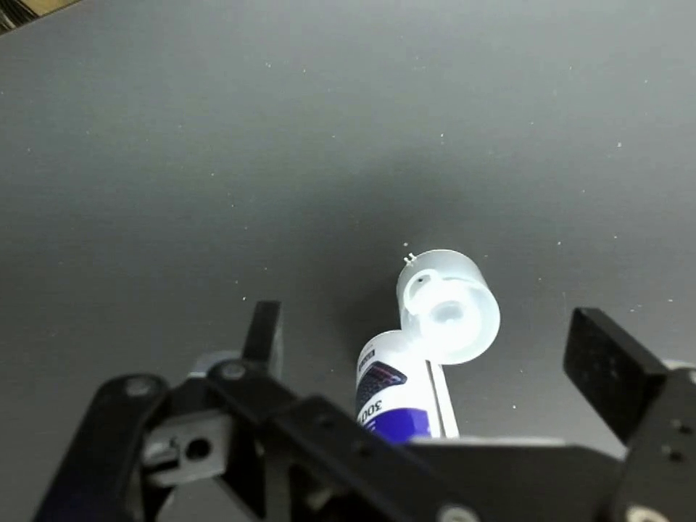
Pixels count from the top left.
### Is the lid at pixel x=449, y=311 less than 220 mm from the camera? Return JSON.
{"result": false}

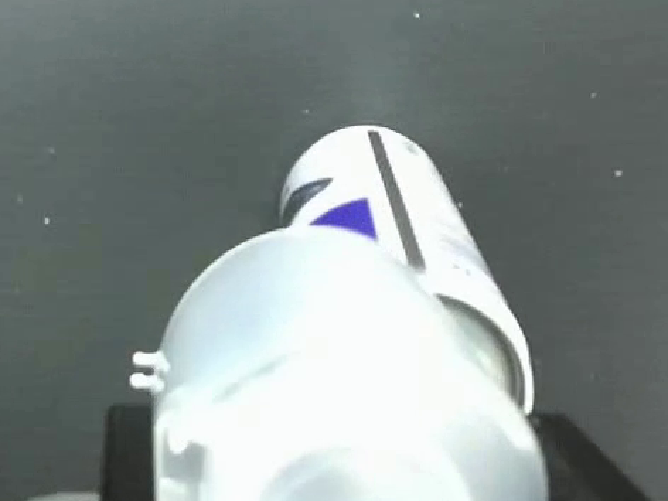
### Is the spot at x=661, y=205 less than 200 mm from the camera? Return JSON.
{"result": false}

